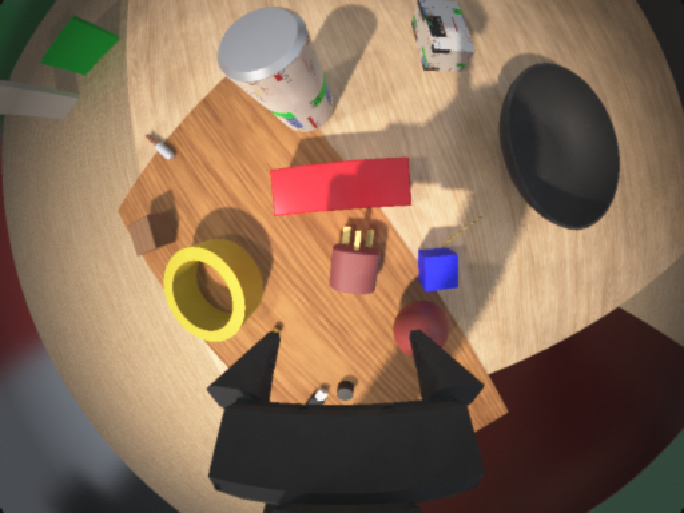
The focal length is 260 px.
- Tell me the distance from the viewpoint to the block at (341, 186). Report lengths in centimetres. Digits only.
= 20
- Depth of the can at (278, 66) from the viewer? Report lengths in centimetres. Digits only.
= 11
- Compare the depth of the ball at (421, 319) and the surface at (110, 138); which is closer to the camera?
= ball at (421, 319)
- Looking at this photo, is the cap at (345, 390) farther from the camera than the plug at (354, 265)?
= Yep
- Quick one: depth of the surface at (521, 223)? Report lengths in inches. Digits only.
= 9
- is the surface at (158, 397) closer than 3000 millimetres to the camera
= Yep
